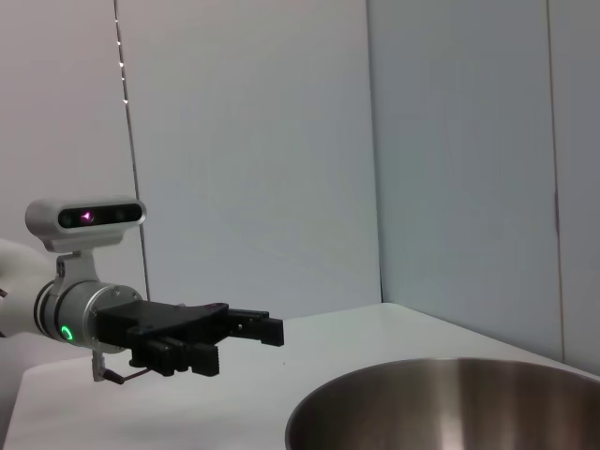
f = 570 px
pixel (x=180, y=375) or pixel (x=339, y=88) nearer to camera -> pixel (x=180, y=375)
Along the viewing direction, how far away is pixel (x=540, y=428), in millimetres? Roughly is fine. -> 410 mm
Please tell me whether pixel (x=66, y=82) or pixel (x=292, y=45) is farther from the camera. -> pixel (x=292, y=45)
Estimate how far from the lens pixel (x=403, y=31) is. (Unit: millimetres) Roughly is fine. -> 898 mm
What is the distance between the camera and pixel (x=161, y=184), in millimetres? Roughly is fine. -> 885 mm
